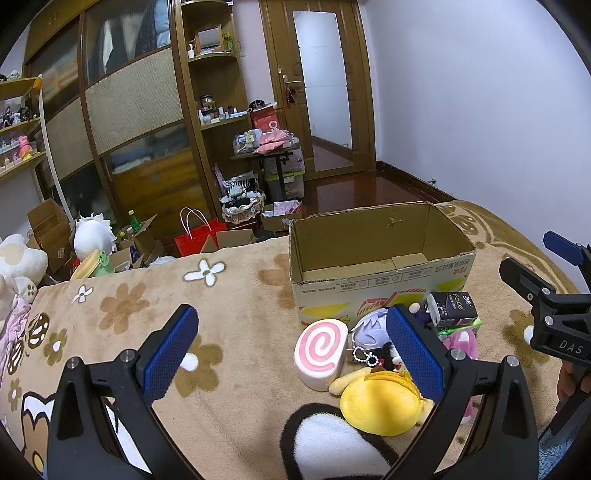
Hey, which is nearer the camera, the pink swirl roll cushion located at column 321, row 350 or the yellow plush located at column 382, row 402?
(A) the yellow plush
(B) the pink swirl roll cushion
(A)

The red bag located at column 195, row 240 — depth?
(A) 87.8 cm
(B) 56.2 cm
(A)

I'd like the distance from the camera to the beige flower-patterned blanket located at column 147, row 314.
(A) 276.8 cm
(B) 70.9 cm
(C) 35.9 cm
(D) 140.1 cm
(C)

how far away is pixel column 118, row 353 from the camera in this shot
(A) 27.9 cm
(B) 15.9 cm
(C) 49.0 cm
(A)

Distance from the beige flower-patterned blanket located at column 147, row 314 to pixel column 444, row 373?
(A) 12.6 cm
(B) 45.9 cm
(C) 87.6 cm
(D) 24.1 cm
(B)

how far away is the open cardboard box located at column 380, row 254 from the camera in this shot
(A) 9.0 cm
(B) 38.6 cm
(C) 18.6 cm
(B)

How far from the camera would you say pixel column 242, row 369 is?
(A) 54.5 cm
(B) 26.2 cm
(C) 12.6 cm
(D) 113.1 cm
(B)

how far away is the yellow plush located at column 382, row 402 from the red bag located at column 195, row 240
(A) 43.4 cm
(B) 61.7 cm
(C) 87.7 cm
(C)

